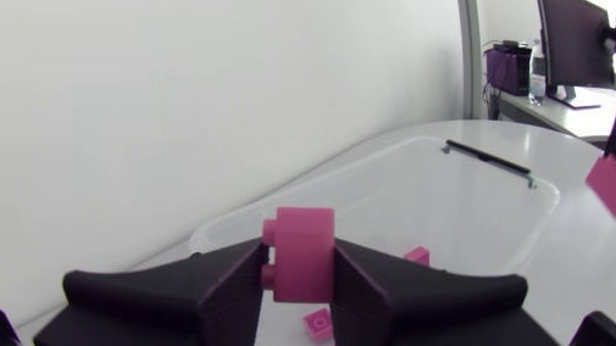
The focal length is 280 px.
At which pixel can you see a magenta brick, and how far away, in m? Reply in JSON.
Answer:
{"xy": [300, 254], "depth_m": 0.094}

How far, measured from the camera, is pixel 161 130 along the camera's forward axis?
428 millimetres

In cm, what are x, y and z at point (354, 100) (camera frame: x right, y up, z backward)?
(12.9, 19.9, -73.7)

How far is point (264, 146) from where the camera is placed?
0.580m

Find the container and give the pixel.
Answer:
[379,165]

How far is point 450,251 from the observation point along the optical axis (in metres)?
0.362

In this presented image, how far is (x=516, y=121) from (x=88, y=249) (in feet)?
5.272

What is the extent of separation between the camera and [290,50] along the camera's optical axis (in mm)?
560

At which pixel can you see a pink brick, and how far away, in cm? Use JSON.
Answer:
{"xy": [316, 324], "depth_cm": 28.1}

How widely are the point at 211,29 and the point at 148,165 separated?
0.883 ft

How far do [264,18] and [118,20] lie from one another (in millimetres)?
287

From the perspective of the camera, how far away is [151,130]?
16.35 inches

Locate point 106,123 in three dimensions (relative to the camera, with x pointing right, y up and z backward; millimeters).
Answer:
(-325, 80, -357)

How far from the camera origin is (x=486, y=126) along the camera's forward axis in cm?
74.9

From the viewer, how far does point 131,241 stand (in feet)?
1.402

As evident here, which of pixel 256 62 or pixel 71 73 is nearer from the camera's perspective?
pixel 71 73

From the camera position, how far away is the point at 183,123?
1.483 ft

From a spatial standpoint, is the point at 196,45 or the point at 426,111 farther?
the point at 426,111

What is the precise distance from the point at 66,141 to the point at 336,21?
2.113 feet

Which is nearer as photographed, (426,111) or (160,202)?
(160,202)
